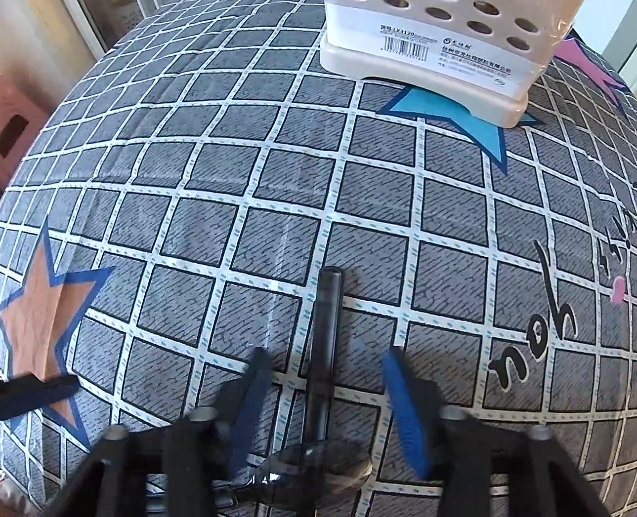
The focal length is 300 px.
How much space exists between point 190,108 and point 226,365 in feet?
0.57

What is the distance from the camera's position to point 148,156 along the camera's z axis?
170 millimetres

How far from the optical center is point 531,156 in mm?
162

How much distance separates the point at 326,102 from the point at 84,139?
0.683 feet

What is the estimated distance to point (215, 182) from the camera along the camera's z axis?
6.24 inches

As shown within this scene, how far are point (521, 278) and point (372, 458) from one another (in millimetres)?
114

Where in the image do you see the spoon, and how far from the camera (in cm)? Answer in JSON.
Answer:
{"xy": [319, 472], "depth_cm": 10.5}

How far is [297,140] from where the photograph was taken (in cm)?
16.6

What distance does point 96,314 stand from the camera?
13.4 centimetres

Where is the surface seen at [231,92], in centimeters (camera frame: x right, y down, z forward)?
(-6.2, -11.9, 18.8)

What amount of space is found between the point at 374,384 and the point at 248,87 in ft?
0.67

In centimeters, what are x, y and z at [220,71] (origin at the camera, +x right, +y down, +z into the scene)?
(-7.8, -14.9, 19.9)

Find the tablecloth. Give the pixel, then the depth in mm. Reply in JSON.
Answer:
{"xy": [216, 176], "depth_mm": 160}

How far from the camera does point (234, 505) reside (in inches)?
3.90

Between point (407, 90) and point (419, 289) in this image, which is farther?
point (407, 90)

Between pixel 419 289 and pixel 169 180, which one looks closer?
pixel 419 289

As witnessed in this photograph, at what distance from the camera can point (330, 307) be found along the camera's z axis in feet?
0.43

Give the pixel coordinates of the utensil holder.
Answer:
(438, 27)

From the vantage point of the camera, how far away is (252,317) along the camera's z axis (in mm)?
132
